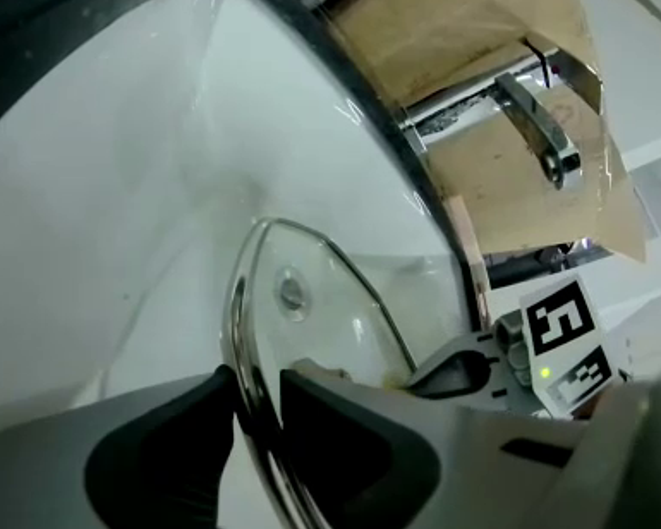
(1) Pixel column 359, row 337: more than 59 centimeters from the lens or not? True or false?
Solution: false
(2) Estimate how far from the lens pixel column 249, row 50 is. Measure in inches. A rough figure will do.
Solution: 5 inches
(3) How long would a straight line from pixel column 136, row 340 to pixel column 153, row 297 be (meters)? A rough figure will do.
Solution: 0.03 meters
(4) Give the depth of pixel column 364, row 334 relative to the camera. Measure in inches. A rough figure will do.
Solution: 14 inches
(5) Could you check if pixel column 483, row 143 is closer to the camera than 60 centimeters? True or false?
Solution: true
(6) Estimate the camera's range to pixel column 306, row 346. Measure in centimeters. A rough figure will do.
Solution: 28 centimeters
